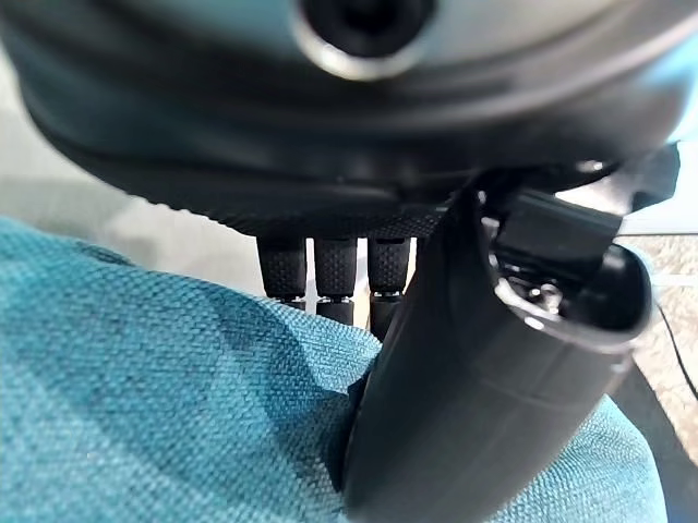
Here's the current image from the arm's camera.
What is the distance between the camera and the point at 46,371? 65 mm
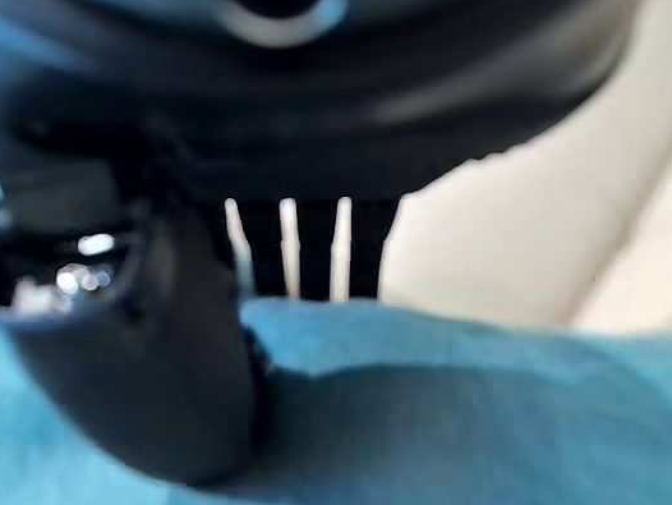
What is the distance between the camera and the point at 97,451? 71 mm
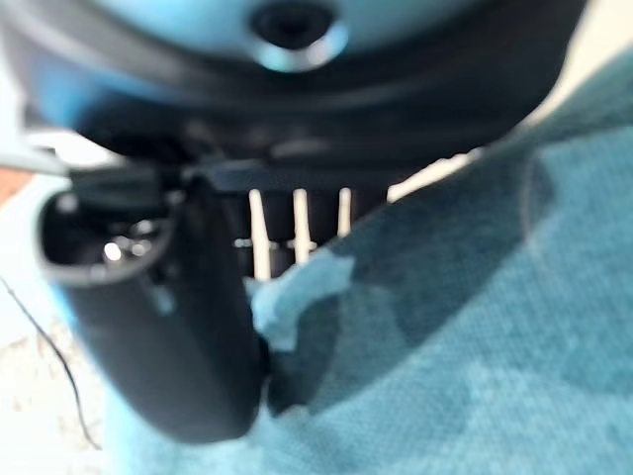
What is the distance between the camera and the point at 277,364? 87 mm
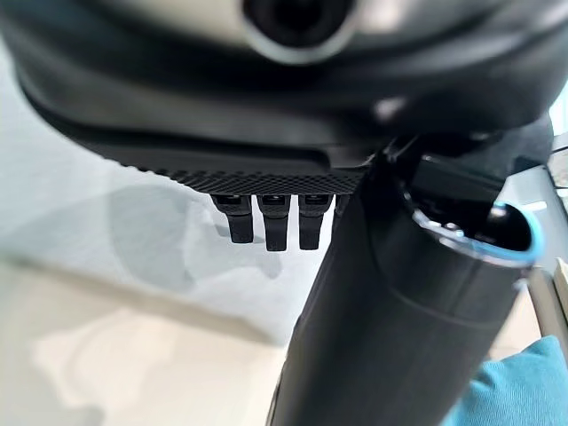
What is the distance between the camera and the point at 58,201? 196 mm
